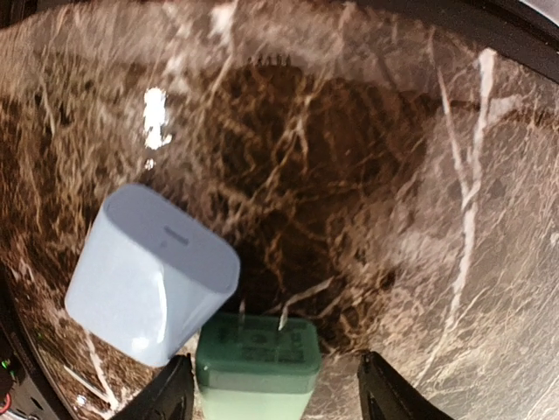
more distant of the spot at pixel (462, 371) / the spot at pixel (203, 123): The spot at pixel (462, 371).
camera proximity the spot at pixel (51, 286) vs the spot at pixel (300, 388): The spot at pixel (300, 388).
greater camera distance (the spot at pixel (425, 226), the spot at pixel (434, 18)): The spot at pixel (425, 226).
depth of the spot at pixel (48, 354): 0.123 m.
